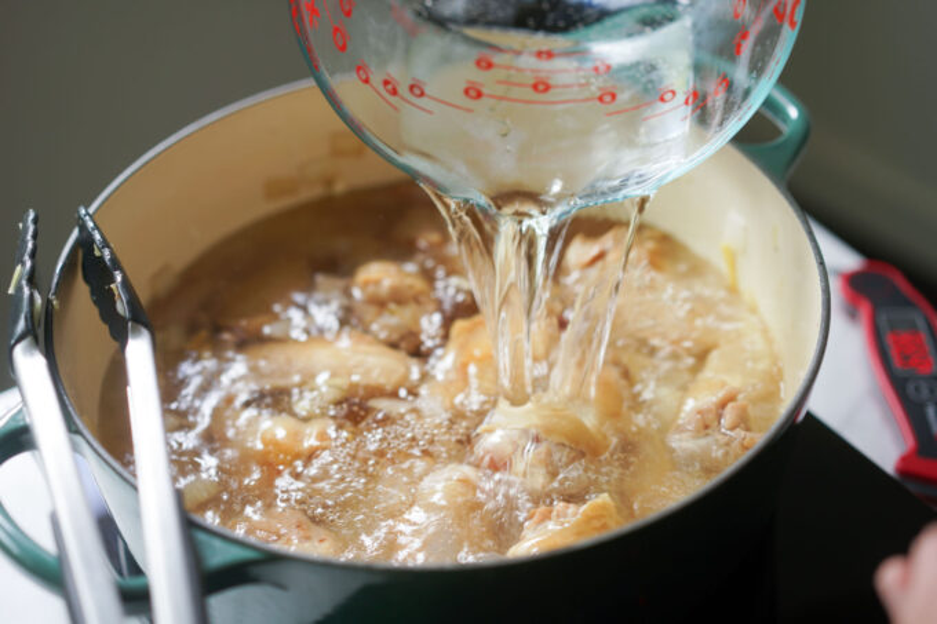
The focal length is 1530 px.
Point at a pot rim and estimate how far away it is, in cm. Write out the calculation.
Location: (430, 569)
Edges: (44, 316), (783, 431)
Apparent size = √((783 − 44)² + (431 − 316)²) = 748 px
True size ≈ 23.3 cm
Distance = focal length × true size ÷ apparent size = 1530 × 23.3 ÷ 748 = 47.7 cm
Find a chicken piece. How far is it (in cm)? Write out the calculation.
Location: (331, 362)
Edges: (245, 358), (416, 367)
Apparent size = √((416 − 245)² + (367 − 358)²) = 171 px
True size ≈ 6.6 cm
Distance = focal length × true size ÷ apparent size = 1530 × 6.6 ÷ 171 = 59.1 cm
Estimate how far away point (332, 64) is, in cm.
51.2
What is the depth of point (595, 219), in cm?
64.9
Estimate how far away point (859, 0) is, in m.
0.787
